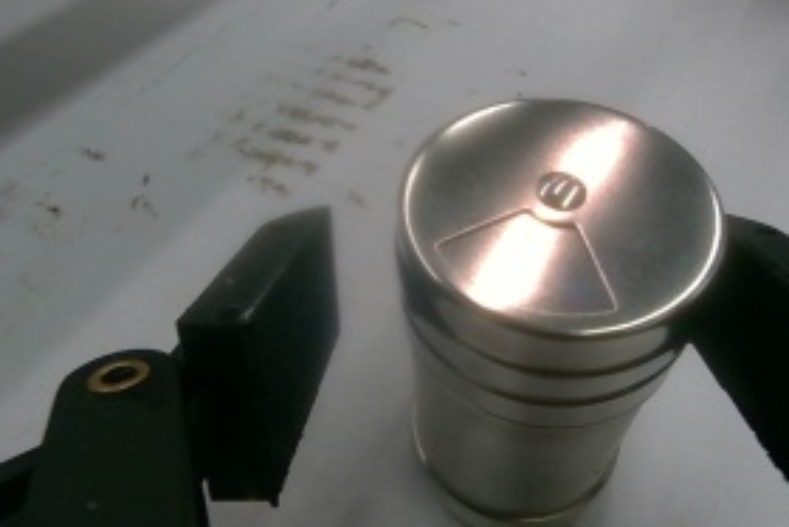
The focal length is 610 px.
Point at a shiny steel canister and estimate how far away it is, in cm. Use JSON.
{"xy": [559, 240], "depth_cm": 7.1}
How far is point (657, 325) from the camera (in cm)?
6.5
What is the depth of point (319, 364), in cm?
9.7
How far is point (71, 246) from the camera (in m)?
0.167
